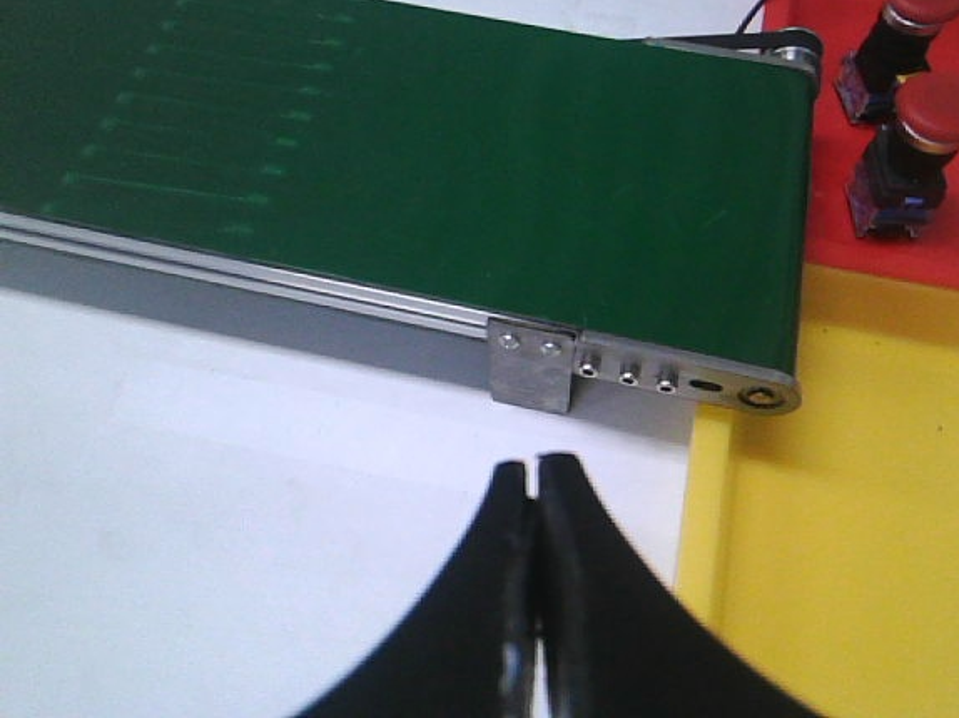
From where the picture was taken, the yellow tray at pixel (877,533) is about 33cm away.
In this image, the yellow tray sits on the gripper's right.
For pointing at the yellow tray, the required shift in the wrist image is down.
